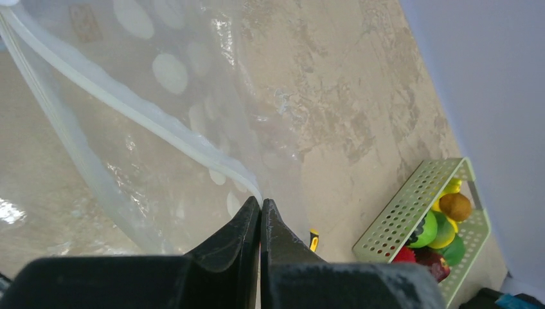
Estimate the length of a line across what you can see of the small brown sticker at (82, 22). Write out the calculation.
Real size ≈ 2.3 cm
Edge pixels: (72, 27), (94, 18)
Size in the image = √((94 − 72)² + (27 − 18)²) = 24 px
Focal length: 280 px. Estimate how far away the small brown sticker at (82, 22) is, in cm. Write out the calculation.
Depth = focal length × real size ÷ size in the image = 280 × 2.3 ÷ 24 = 26.8 cm
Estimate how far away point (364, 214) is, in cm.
51.2
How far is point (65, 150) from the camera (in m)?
0.281
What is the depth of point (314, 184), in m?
0.448
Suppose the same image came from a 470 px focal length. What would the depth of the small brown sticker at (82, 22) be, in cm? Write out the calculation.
Depth = focal length × real size ÷ size in the image = 470 × 2.3 ÷ 24 = 45.0 cm
